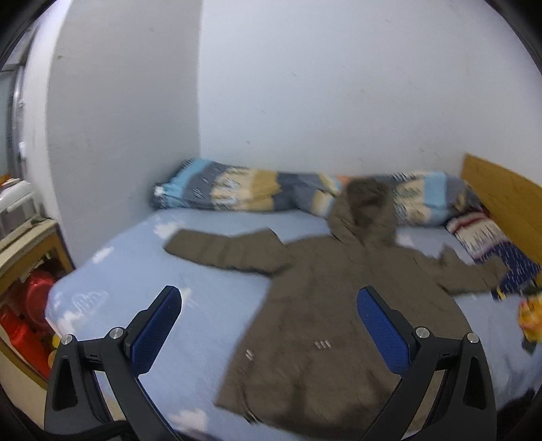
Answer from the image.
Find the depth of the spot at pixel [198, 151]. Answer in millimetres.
1325
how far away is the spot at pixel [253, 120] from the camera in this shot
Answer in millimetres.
1193
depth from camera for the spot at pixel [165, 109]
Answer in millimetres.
892
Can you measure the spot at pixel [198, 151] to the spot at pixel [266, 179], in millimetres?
661
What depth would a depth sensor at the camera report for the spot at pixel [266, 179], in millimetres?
980
